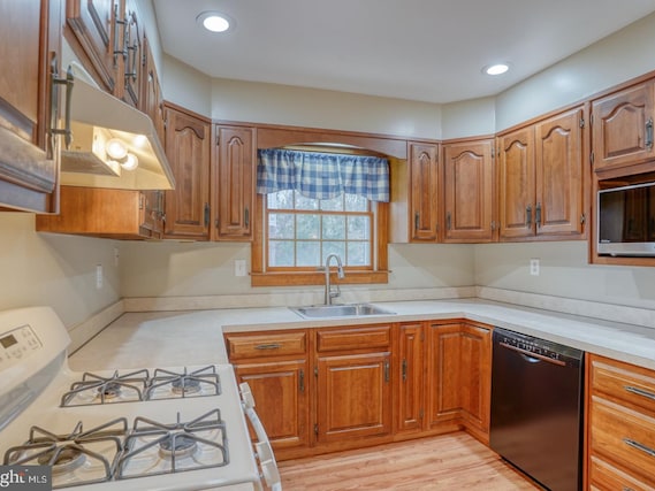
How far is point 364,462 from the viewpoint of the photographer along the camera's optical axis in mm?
2420

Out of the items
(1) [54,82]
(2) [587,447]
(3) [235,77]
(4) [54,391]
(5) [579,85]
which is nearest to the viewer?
(1) [54,82]

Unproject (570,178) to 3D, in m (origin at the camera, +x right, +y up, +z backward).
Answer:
(1.38, 0.38, -2.30)

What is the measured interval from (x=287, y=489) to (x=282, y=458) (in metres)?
0.29

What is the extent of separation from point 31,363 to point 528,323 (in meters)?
2.22

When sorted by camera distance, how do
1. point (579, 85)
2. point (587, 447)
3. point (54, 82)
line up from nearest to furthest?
point (54, 82) < point (587, 447) < point (579, 85)

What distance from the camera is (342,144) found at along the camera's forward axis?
2961 mm

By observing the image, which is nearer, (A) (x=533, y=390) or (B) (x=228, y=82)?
(A) (x=533, y=390)

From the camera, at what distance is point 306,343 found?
2457mm

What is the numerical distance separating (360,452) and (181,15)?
2617 millimetres

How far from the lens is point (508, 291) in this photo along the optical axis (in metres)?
3.09

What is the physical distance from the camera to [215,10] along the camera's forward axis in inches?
79.2

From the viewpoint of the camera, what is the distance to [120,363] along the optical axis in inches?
59.3

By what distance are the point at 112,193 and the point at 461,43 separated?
76.9 inches

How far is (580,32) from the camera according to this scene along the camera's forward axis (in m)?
2.14

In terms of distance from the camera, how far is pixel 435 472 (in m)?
2.31

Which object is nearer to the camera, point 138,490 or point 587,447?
point 138,490

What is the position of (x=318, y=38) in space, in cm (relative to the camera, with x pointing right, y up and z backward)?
(-5, 113, -226)

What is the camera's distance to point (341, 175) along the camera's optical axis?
315 cm

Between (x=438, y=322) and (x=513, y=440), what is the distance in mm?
779

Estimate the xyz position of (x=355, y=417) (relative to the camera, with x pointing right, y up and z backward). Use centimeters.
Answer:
(17, -107, -256)

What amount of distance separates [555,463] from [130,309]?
2.58 meters

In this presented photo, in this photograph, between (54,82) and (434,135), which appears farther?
(434,135)
